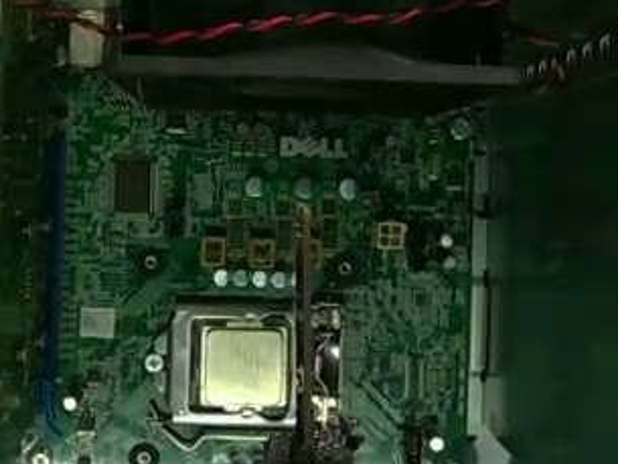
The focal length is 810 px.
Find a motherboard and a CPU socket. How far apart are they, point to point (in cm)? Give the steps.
Motherboard: at (67, 333), depth ≈ 30.9 cm
CPU socket: at (229, 345), depth ≈ 30.5 cm
Offset across the image ≈ 6.3 cm
Depth offset = 30.9 − 30.5 = 0.4 cm
Straight-line distance = √(offset across the image² + depth offset²) = √(6.3² + 0.4²) = 6.3 cm
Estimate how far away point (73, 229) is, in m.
0.310
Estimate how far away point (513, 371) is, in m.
0.287
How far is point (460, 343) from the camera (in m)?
0.313
